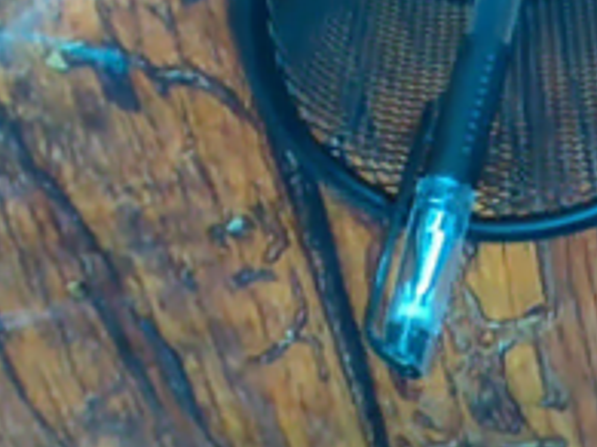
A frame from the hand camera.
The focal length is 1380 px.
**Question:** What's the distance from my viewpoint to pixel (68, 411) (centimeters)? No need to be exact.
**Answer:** approximately 43 centimeters

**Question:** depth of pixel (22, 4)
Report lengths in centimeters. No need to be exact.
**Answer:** approximately 35 centimeters

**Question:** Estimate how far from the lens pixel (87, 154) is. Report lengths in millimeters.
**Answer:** approximately 374 millimeters

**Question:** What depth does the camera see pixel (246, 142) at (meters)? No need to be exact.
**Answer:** approximately 0.37 meters

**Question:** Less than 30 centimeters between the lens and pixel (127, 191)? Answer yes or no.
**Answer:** no

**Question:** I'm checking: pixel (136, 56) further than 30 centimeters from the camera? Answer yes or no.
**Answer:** yes

